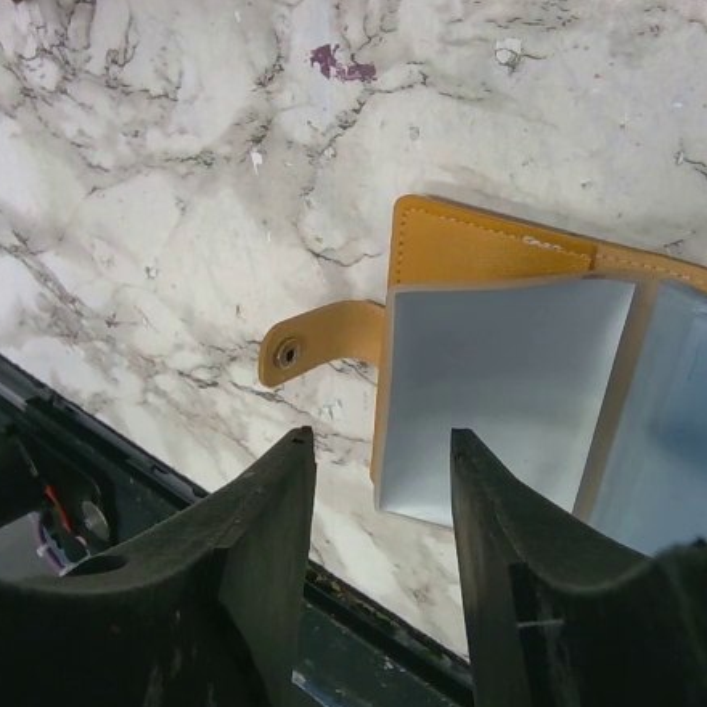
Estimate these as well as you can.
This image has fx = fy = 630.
The separation between the fingertips and the wallet located at (x=677, y=400) measures 7.1 cm.
